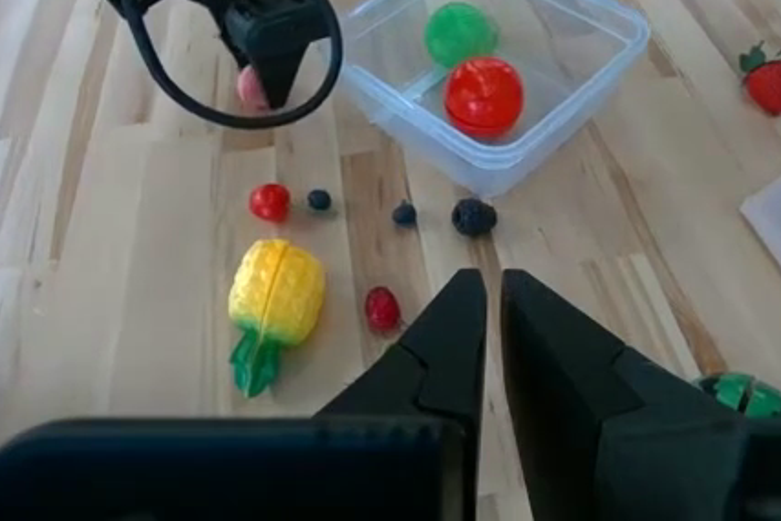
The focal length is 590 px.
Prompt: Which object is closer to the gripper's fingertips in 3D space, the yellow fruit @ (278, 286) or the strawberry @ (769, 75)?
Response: the yellow fruit

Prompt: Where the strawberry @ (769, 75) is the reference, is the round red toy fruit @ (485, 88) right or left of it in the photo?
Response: left

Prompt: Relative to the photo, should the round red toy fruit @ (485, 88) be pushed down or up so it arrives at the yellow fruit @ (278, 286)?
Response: down

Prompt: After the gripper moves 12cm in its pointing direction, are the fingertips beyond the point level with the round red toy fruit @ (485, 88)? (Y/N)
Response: N

